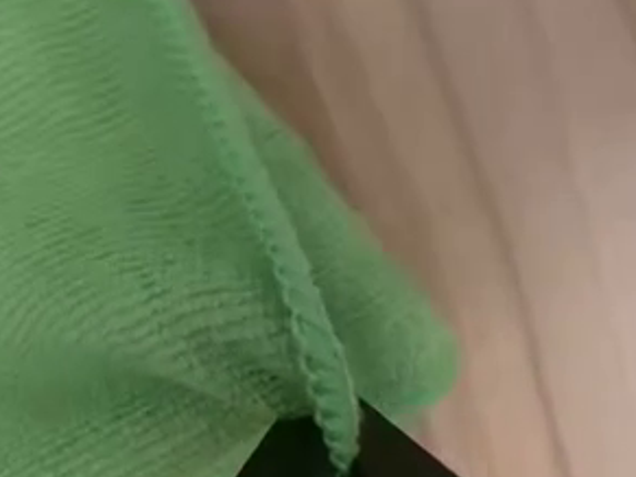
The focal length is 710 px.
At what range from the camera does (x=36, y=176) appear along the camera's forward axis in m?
0.13

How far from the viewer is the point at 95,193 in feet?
0.42

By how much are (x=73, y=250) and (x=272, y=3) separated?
0.198 feet

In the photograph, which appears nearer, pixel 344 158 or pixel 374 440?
pixel 374 440

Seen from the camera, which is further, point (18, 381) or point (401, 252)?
point (401, 252)

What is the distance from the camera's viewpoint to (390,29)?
5.63 inches

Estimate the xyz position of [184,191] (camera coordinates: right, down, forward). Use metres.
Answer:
(-0.024, -0.008, 0.127)

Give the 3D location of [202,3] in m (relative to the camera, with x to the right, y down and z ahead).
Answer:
(-0.022, -0.044, 0.137)

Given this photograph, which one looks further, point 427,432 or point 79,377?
point 427,432

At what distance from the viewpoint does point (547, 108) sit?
15.0 cm

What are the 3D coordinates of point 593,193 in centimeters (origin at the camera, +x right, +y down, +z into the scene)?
(5.8, -0.9, 15.4)

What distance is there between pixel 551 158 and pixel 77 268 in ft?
0.32

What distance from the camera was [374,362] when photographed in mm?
143

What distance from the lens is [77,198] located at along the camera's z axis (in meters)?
0.13

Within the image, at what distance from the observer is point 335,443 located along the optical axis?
8.5 centimetres

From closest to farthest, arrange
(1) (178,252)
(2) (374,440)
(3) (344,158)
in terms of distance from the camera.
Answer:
(2) (374,440) < (1) (178,252) < (3) (344,158)

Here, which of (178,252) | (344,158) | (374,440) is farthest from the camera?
(344,158)

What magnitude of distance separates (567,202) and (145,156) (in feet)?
0.29

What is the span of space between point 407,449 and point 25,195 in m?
0.09

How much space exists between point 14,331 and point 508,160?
0.10 metres

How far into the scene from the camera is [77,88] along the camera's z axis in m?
0.13

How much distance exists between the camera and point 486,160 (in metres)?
0.15

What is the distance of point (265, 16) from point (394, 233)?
50mm
